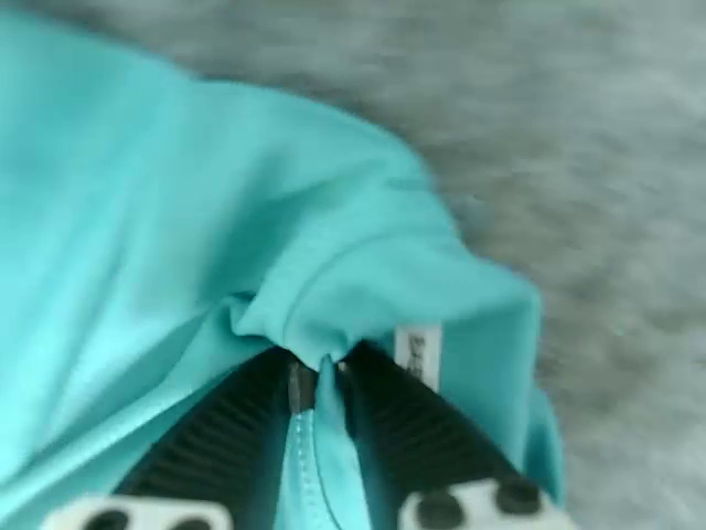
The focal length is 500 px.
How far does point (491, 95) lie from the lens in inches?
3.51

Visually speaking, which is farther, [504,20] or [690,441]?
[690,441]

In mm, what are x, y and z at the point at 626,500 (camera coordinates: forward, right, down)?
(161, 89, 76)

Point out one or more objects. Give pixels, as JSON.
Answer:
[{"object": "teal shirt", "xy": [222, 221]}]

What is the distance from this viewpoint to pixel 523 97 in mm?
90

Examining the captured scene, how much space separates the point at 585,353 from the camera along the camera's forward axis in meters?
0.125

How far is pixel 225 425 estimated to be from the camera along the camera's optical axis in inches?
3.79

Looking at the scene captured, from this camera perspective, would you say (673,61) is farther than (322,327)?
No

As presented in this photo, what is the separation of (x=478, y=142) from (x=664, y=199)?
4.3 centimetres

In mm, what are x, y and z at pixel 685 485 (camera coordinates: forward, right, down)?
(159, 108, 70)

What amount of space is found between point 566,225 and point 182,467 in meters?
0.088

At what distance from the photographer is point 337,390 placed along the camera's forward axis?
12.4 centimetres

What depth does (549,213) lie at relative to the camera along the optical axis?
0.337ft

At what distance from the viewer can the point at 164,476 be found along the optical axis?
0.083 meters

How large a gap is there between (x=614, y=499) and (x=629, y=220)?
104 mm

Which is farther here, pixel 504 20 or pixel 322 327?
pixel 322 327

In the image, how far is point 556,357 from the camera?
0.404 feet
